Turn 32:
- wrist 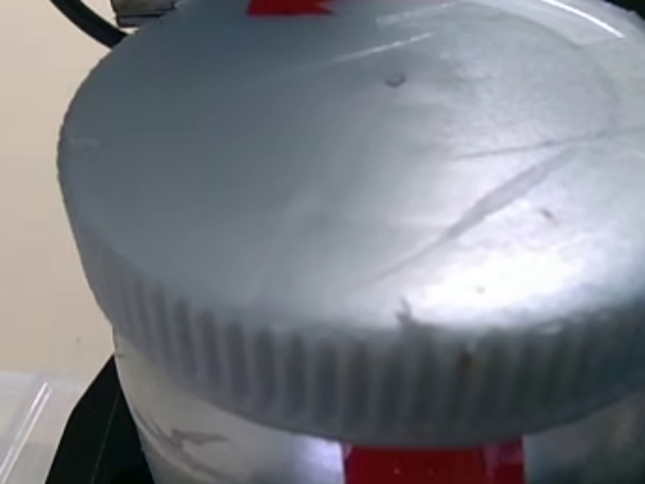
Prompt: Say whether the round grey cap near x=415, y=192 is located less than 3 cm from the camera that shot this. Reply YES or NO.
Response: NO.

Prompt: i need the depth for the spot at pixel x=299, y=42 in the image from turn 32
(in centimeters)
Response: 7.1 cm.

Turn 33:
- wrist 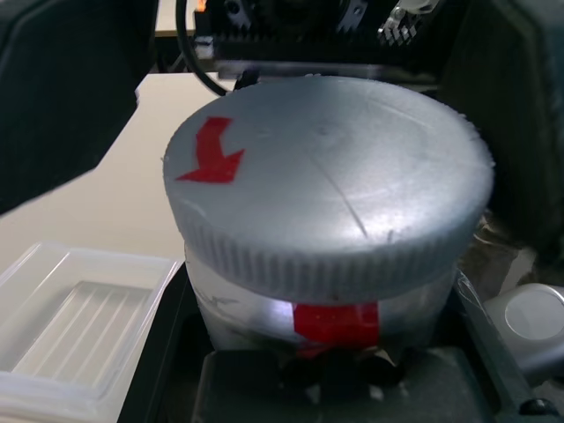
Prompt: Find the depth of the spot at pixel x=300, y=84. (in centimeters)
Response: 8.2 cm.

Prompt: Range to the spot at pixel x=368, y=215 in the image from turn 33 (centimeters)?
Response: 5.5 cm.

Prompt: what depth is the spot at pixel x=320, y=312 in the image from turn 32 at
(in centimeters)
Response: 5.1 cm.

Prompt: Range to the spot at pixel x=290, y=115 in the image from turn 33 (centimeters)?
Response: 7.3 cm.

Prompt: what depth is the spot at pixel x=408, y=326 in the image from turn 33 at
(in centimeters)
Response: 6.7 cm.

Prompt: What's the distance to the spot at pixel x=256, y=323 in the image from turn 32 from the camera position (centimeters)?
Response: 5.2 cm.

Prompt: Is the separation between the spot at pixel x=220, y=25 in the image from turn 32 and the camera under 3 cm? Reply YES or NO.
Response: NO.

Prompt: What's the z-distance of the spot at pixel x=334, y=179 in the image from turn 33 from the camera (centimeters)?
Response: 6.0 cm.

